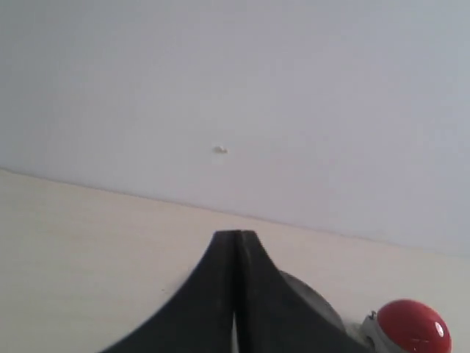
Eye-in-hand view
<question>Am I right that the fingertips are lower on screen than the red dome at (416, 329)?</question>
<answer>No</answer>
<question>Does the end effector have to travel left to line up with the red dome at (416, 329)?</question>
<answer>No</answer>
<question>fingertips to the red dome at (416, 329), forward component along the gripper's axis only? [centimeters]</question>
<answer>24.4</answer>
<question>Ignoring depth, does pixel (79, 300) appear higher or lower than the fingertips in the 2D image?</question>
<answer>Lower</answer>
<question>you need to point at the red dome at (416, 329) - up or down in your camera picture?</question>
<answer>down</answer>
